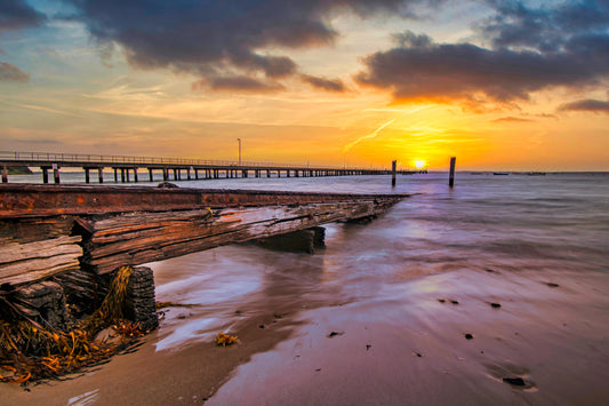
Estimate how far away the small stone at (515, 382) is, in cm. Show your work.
Edge pixels: (502, 381), (525, 382)
Actual span ≈ 18.0 cm
Apparent span = √((525 - 502)² + (382 - 381)²) = 23 px
Focal length ≈ 290 px
Depth = focal length × actual span / apparent span = 290 × 18.0 / 23 = 227.0 cm
